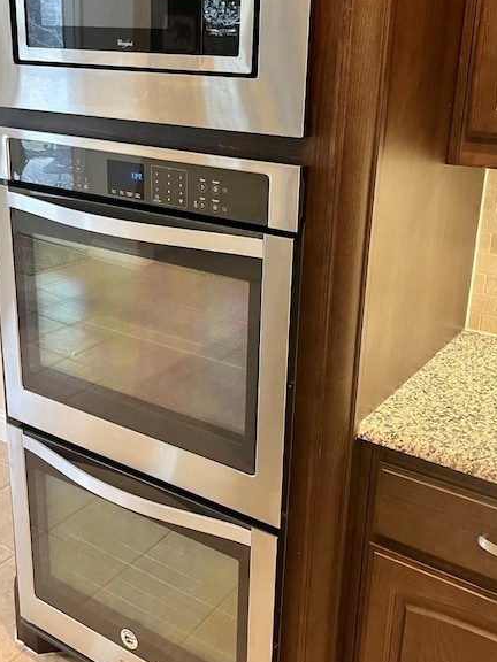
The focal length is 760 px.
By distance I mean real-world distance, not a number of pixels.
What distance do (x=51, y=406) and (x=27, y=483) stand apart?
25 cm

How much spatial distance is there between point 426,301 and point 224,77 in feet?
1.96

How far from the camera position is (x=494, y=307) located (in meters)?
1.70

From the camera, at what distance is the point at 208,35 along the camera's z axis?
1096 millimetres

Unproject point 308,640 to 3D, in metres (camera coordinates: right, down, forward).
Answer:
(0.11, 0.55, 1.39)

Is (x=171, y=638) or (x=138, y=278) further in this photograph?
(x=171, y=638)

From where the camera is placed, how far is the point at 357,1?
99 cm

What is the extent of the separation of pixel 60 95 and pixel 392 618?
1091mm

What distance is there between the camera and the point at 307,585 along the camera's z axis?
1.34 meters

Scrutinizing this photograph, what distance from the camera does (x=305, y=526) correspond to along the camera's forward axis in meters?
1.31

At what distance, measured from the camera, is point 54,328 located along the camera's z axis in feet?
5.05

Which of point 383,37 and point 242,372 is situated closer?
point 383,37

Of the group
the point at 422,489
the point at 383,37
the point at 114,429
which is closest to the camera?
the point at 383,37

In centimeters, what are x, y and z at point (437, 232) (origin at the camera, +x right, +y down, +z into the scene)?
(36, -19, 142)

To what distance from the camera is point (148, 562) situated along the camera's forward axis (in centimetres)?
158

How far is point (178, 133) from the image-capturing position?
120 cm

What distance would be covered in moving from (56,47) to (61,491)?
927 mm

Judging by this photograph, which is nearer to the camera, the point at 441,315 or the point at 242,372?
the point at 242,372

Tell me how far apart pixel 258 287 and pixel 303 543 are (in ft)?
1.50

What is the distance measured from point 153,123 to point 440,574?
88 cm

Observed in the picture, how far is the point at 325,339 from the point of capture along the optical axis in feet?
3.85

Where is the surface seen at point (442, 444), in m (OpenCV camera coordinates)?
(0.31, 0.18, 1.23)

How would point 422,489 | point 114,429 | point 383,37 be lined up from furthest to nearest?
point 114,429 > point 422,489 > point 383,37
